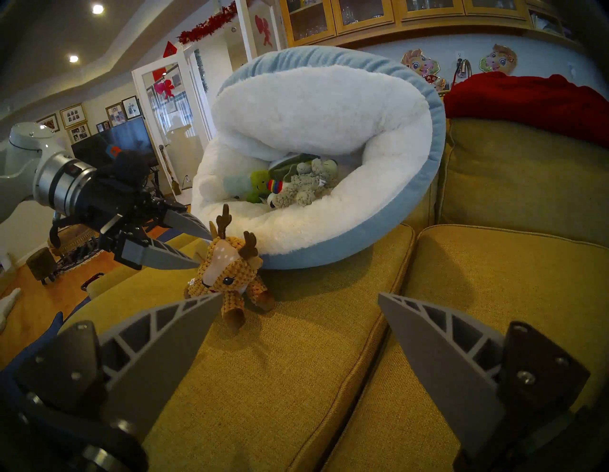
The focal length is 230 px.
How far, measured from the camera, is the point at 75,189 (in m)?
0.228

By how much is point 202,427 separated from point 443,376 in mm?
254

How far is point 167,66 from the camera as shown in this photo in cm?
267.0

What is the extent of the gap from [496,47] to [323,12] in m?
1.243

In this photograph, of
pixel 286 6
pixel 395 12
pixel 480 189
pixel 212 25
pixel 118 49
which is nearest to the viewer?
pixel 480 189

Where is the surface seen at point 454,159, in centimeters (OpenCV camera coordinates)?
(35.8, -17.2, 49.9)

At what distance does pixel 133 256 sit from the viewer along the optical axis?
0.231 m

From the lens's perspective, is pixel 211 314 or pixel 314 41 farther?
pixel 314 41

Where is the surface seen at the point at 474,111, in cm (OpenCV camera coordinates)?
(37.8, -26.6, 43.5)

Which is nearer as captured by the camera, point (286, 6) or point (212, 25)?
point (286, 6)

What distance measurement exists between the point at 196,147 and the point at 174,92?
802 mm

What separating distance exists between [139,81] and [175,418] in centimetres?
385.0

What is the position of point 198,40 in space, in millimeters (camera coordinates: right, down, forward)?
(-1184, -2255, 2309)

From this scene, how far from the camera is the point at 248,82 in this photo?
1.143 feet

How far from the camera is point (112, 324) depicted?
14.57 inches

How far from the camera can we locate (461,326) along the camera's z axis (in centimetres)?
6.7

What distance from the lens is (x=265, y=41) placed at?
1.644m

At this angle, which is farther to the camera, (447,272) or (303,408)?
(447,272)

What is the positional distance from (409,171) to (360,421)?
291 millimetres

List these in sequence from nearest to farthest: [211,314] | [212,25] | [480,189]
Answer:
[211,314]
[480,189]
[212,25]

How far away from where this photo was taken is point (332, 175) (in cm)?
39.4

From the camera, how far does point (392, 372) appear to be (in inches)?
9.53

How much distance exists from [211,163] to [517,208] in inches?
26.86
